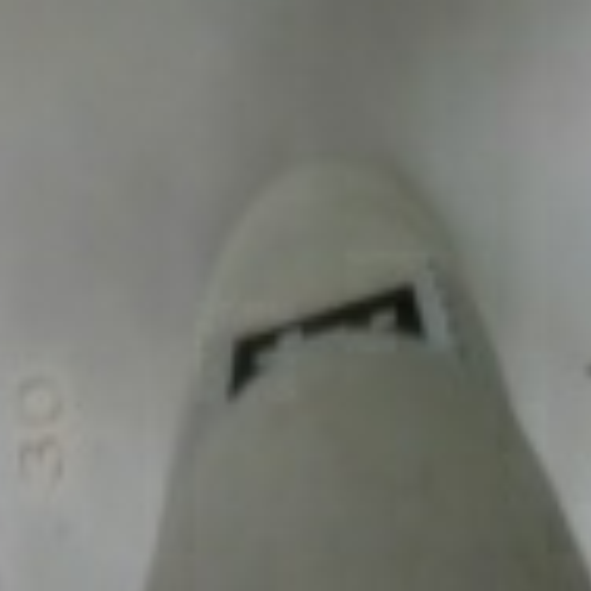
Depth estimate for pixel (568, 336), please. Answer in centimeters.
Approx. 15.1 centimeters.
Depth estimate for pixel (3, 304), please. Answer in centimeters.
Approx. 14.9 centimeters.
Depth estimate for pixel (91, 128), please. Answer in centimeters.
Approx. 14.6 centimeters.
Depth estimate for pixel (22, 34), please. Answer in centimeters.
Approx. 14.4 centimeters.
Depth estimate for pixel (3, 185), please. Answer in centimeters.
Approx. 14.7 centimeters.
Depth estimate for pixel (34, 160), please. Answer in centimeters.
Approx. 14.7 centimeters.
